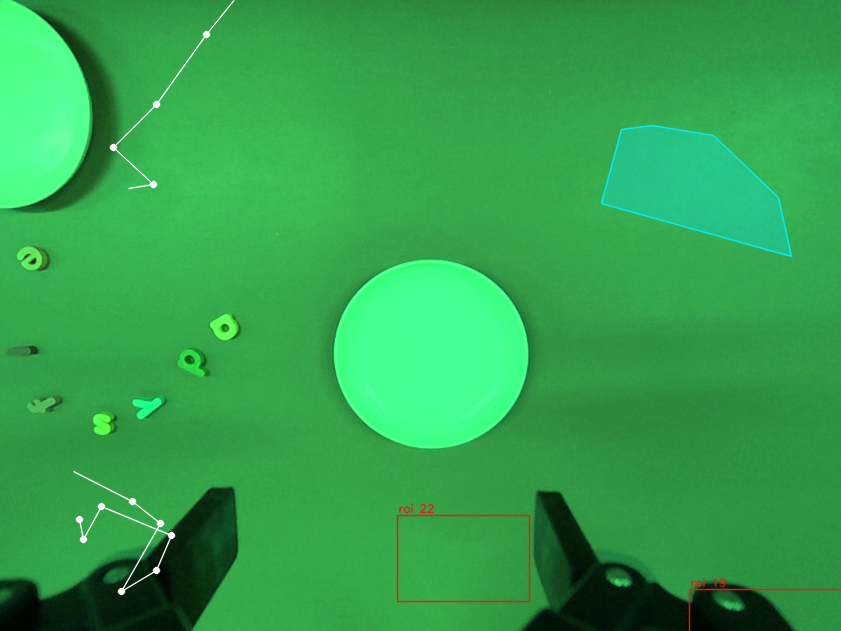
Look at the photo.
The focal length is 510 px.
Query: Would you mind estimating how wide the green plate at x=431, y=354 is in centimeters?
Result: around 20.0 cm
